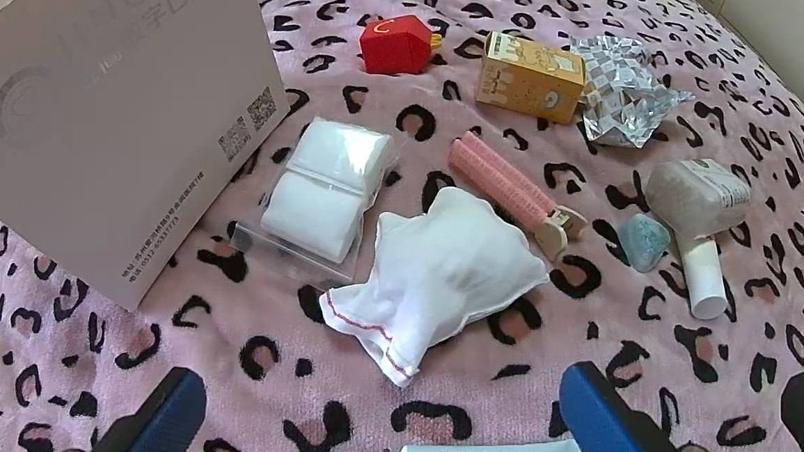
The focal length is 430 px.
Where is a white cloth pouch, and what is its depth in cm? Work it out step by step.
Position in the image: (440, 268)
Edges: (345, 335), (502, 220)
Apparent size = √((502 − 345)² + (335 − 220)²) = 195 px
Real size ≈ 10.7 cm
Distance from the camera = focal length × real size ÷ apparent size = 430 × 10.7 ÷ 195 = 23.6 cm
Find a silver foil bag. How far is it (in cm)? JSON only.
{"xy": [626, 91], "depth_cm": 29.5}
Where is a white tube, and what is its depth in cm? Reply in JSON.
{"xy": [706, 281], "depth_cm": 23.7}
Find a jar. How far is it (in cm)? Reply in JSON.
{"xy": [699, 191], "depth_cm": 24.6}
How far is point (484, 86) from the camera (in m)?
0.32
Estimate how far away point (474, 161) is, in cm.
28.4
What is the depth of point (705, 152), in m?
0.31
